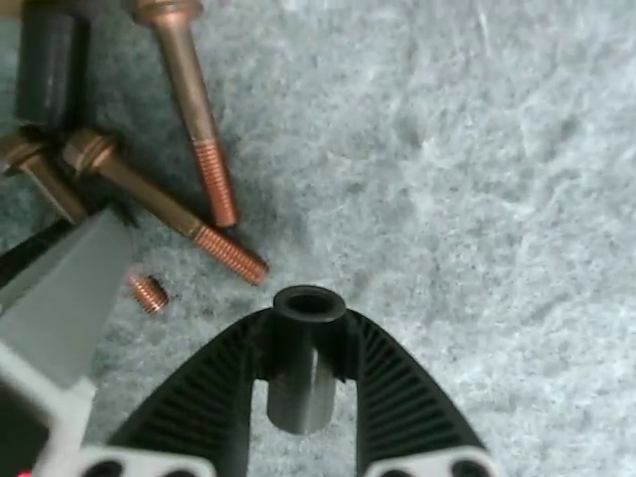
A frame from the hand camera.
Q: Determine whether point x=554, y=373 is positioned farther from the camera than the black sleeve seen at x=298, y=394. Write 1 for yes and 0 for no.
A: 1
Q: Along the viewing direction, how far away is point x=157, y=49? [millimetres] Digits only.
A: 144
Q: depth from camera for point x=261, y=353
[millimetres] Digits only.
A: 112
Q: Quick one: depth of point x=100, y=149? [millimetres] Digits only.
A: 142
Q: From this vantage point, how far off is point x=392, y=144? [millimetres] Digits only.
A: 146
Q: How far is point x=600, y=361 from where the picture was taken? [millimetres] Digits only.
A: 160
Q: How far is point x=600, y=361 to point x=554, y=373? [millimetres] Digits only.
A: 16
